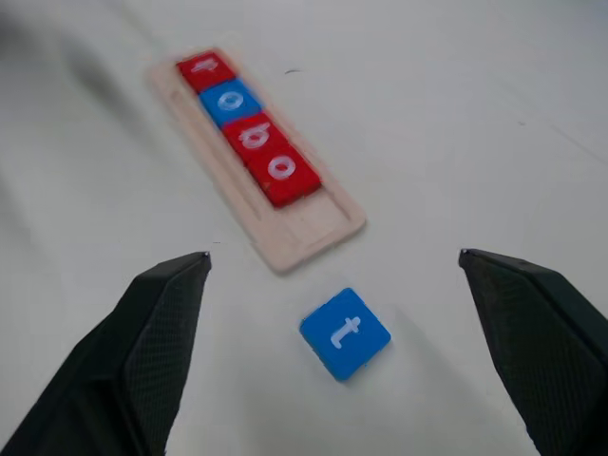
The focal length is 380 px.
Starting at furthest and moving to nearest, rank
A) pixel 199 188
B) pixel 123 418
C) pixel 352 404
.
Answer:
1. pixel 199 188
2. pixel 352 404
3. pixel 123 418

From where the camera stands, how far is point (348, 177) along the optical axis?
0.744ft

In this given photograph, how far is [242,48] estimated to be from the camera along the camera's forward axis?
272 mm

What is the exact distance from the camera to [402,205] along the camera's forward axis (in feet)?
0.725

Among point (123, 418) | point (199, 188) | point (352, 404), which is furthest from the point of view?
point (199, 188)

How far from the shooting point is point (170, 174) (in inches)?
8.29

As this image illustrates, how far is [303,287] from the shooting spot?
0.614 feet

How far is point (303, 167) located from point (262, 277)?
0.070 m

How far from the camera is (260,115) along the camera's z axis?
0.232 metres

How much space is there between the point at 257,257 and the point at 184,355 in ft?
0.366

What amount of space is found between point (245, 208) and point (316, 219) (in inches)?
1.56

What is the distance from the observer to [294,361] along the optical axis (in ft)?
0.549

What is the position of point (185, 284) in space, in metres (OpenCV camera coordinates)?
(-0.026, 0.013, 0.085)

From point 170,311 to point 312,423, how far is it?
0.109 m

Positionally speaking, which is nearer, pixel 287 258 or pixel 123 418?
pixel 123 418

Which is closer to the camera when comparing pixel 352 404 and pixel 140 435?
pixel 140 435

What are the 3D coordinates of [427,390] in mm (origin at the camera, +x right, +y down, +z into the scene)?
(58, 74, 167)

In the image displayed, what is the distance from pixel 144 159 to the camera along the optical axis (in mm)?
213

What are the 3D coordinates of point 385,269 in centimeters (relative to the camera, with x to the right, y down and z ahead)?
(4.6, 2.2, 19.8)

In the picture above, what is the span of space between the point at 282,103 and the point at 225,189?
80 millimetres

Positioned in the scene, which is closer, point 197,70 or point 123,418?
point 123,418

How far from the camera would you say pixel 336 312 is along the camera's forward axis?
180mm

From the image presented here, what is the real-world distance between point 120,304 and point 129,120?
0.189 m
